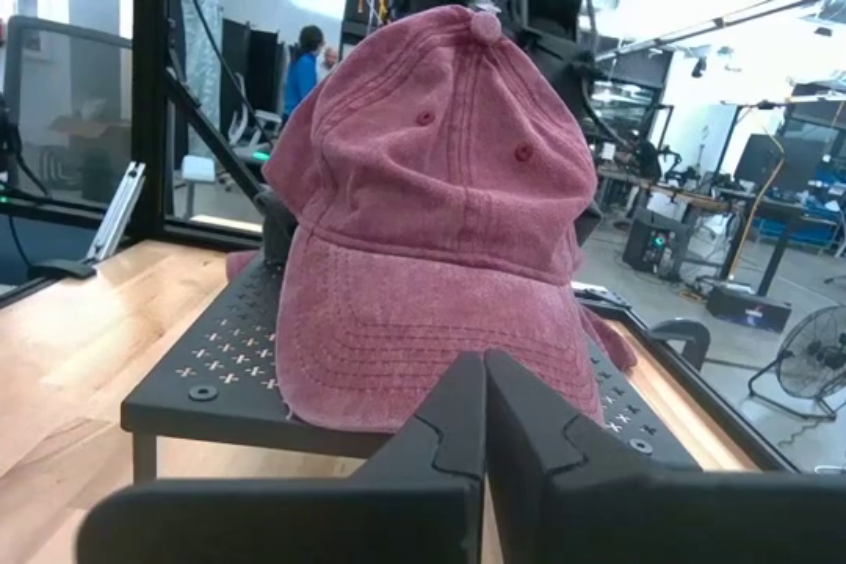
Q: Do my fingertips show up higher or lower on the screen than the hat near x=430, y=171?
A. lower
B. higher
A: A. lower
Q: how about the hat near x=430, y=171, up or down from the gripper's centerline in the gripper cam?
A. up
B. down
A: A. up
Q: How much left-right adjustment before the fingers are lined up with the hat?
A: Left: 1.2 centimeters.
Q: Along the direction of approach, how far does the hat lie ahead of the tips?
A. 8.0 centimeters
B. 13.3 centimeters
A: B. 13.3 centimeters
